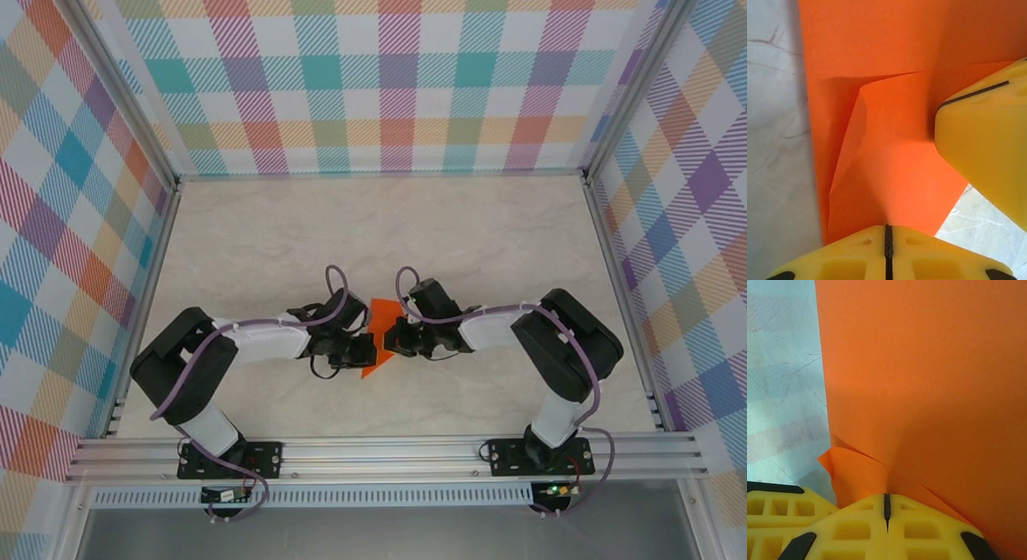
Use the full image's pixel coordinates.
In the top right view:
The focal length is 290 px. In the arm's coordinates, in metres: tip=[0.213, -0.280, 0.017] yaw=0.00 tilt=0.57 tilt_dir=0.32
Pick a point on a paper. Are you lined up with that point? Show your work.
Paper: pixel (933, 31)
Where the gripper would land: (885, 237)
Gap right in the picture: about 0.015 m
Gap up in the picture: about 0.065 m
Picture right, in the arm's axes = (cos(yaw), sin(yaw)) = (cos(0.00), sin(0.00)) = (1.000, 0.000)
Picture up, in the arm's axes = (-sin(yaw), cos(yaw)) = (0.000, 1.000)
Move = gap right * picture right + gap up * picture up = 0.015 * (1.000, 0.000) + 0.065 * (0.000, 1.000) = (0.015, 0.065) m
Goal = tip + move = (0.213, -0.280) + (0.015, 0.065) = (0.228, -0.215) m
Length of the move = sqrt(0.015^2 + 0.065^2) = 0.067 m
Lined up (within 0.02 m)? 0.067 >= 0.02, so no
